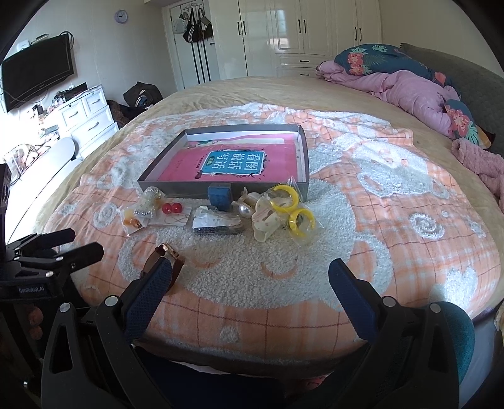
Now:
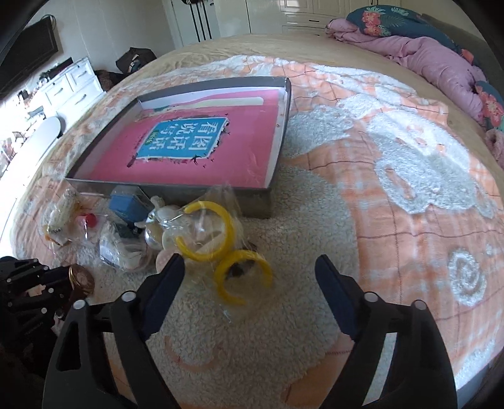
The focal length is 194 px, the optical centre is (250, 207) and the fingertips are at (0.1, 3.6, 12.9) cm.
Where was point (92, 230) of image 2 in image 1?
[180, 215]
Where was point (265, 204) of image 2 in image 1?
[304, 192]
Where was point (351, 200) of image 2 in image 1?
[345, 191]
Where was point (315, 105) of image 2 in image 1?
[318, 143]
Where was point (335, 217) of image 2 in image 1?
[338, 198]
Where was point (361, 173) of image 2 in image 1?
[349, 179]
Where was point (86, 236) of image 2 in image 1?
[173, 219]
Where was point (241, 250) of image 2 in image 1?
[301, 208]
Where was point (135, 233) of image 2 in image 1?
[228, 210]
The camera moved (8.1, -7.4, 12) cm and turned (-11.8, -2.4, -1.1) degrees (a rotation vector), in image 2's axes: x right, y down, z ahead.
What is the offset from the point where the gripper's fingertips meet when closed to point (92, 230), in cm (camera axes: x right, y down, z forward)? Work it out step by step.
Match in image 1: (180, 215)
Lens distortion: too large to triangulate
Depth ≈ 16.1 cm
Right of the camera ≈ -17.4 cm
Down from the camera ≈ 2.6 cm
Offset = (right, down, depth) − fingertips = (-17.4, 2.6, 16.1) − (0.1, 3.6, 12.9) = (-17.5, -1.0, 3.2) cm
Is that point where the fingertips would close? no
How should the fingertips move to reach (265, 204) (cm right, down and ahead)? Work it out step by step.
Match in image 1: (304, 192)
Lens distortion: small
Without the rotation = (304, 192) rotated by (11.8, 2.4, 1.1) degrees = (316, 151)
Shift in y = 151 − 204 = -53 px
Pixels from centre = 151 − 207 = -56 px
Depth = (focal length × move down − pixels from centre × move ahead) ÷ shift = (194 × (-7.4) − (-56) × 12) ÷ (-53) = (-1435.6 − (-672)) ÷ (-53) = -763.6 ÷ (-53) = 14.4 cm
Right of the camera = (x − centre x) × depth ÷ focal length = (265 − 250) × 14.4 ÷ 194 = 1.1 cm
Down from the camera = (y − centre y) × depth ÷ focal length = (204 − 207) × 14.4 ÷ 194 = -0.2 cm
Offset = (right, down, depth) − fingertips = (1.1, -0.2, 14.4) − (0.1, 3.6, 12.9) = (1.0, -3.8, 1.5) cm
Is that point where the fingertips would close? no
